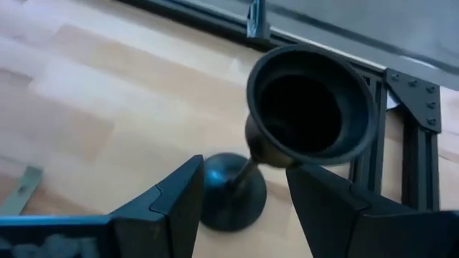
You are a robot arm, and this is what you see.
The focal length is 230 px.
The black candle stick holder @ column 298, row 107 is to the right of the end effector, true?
Yep
